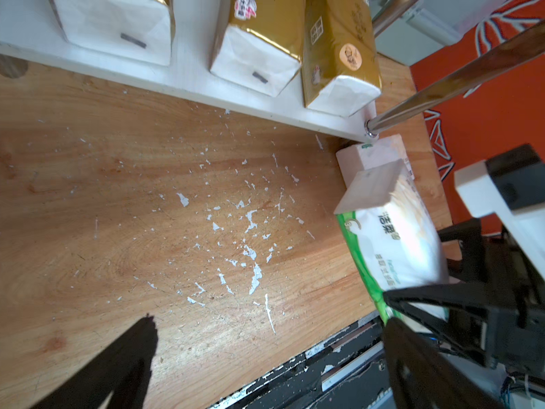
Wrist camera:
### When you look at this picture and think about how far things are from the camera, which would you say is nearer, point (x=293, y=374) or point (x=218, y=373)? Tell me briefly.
Point (x=218, y=373), by the look of it.

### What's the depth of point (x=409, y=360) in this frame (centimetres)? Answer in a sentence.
It's roughly 7.9 centimeters from the lens.

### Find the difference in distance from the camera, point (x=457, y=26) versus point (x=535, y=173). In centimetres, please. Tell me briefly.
32.0 centimeters behind.

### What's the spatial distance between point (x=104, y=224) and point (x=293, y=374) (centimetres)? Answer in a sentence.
That's roughly 30.4 centimeters.

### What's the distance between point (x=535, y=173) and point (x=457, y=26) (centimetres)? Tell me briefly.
Straight line: 50.6 centimeters.

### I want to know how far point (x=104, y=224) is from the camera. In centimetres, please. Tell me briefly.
Around 24.5 centimeters.

